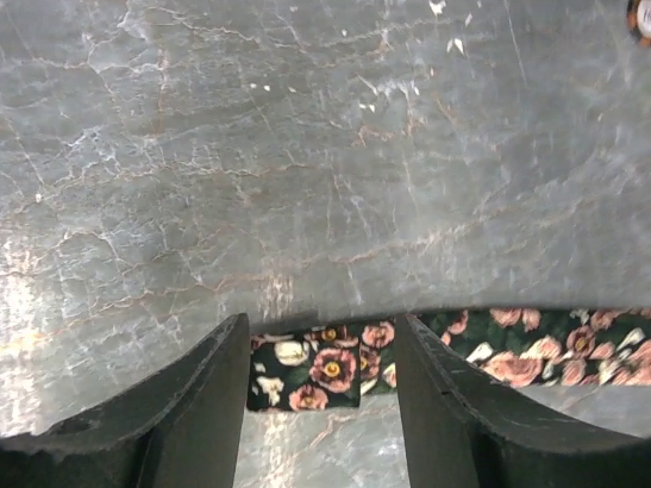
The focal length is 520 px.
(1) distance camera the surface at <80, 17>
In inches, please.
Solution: 9.2 in.
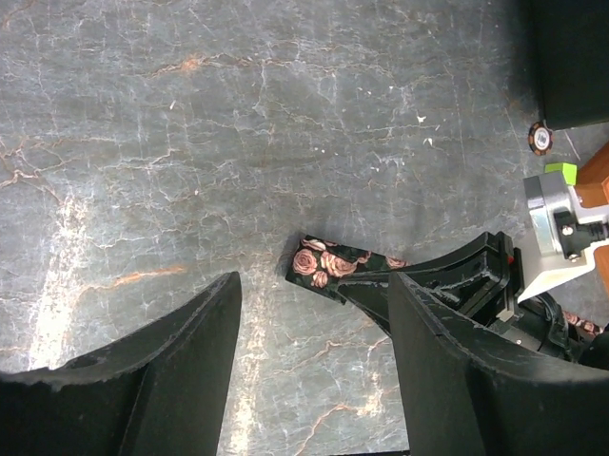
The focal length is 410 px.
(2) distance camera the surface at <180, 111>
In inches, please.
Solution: 13.3 in.
